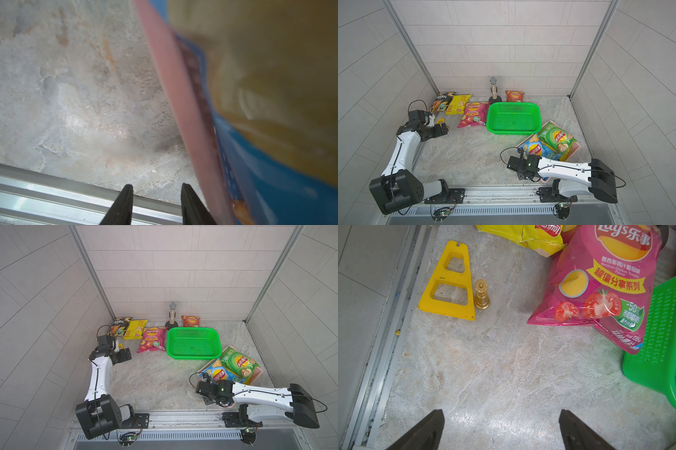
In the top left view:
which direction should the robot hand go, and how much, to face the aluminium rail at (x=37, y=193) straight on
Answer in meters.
0.140 m to the left and 0.055 m down.
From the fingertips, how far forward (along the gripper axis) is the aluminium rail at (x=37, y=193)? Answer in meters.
Roughly 0.033 m.
